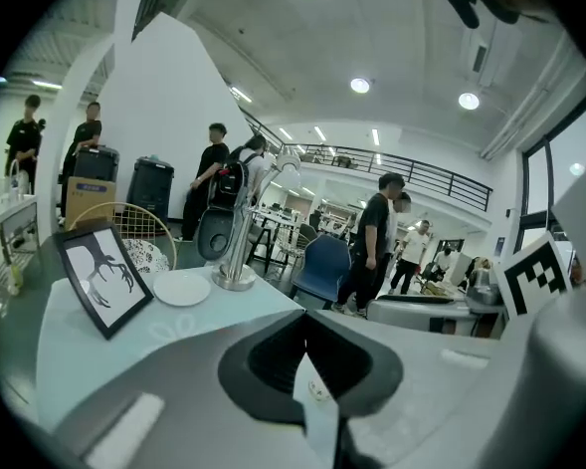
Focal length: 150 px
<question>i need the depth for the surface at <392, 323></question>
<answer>Estimated at 4.3in.</answer>
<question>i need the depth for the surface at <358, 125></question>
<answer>Estimated at 151.6in.</answer>
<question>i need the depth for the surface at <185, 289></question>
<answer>Estimated at 13.4in.</answer>
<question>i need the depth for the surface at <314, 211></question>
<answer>Estimated at 136.7in.</answer>
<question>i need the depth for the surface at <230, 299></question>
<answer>Estimated at 15.2in.</answer>
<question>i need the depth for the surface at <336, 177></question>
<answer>Estimated at 163.7in.</answer>
